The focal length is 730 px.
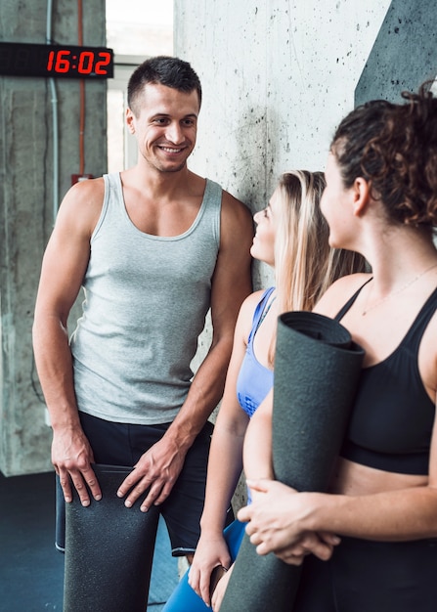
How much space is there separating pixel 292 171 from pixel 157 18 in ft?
13.7

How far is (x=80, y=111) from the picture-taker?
3.89 meters

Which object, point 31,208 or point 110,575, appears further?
point 31,208

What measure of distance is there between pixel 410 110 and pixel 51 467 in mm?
3518

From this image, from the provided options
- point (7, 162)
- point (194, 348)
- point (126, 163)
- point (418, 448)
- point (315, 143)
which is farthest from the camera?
point (126, 163)

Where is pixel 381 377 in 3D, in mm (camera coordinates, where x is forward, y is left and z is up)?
(1017, -226, -100)

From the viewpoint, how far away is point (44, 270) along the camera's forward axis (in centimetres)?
201

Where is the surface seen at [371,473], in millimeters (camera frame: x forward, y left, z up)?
(1045, -218, -239)

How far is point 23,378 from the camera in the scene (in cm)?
398

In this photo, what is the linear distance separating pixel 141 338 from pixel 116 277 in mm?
176

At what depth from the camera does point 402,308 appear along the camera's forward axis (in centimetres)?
106

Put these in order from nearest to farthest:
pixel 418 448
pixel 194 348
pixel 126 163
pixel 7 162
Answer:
pixel 418 448 → pixel 194 348 → pixel 7 162 → pixel 126 163

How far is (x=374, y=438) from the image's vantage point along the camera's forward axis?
1.02 metres

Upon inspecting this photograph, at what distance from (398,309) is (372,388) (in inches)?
4.9

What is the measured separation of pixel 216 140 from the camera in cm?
233

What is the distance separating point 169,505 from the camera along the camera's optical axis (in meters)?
1.98

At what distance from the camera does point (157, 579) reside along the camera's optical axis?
2.89 metres

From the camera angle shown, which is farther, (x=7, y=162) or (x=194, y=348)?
(x=7, y=162)

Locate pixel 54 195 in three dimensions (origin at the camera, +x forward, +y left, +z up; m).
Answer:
(3.89, 0.87, 0.59)

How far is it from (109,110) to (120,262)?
3.95 metres

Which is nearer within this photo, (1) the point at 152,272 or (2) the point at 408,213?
(2) the point at 408,213

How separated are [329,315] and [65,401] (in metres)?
1.00

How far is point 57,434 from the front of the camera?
1982 mm
